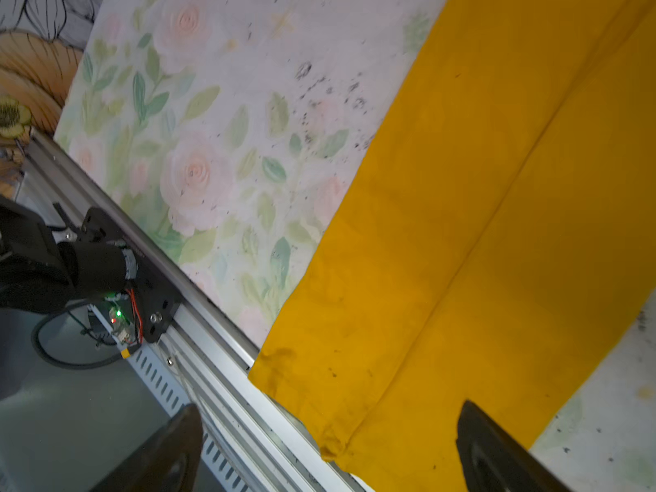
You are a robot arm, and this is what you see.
How far into the scene is the point at (431,344), counting from the camera?

Estimated at 21.5 cm.

From the camera, how far is the point at (442,168)?

Close to 22.5 cm.

How far off is the point at (429,96) from whoever took this picture?

Looks like 22.5 cm.

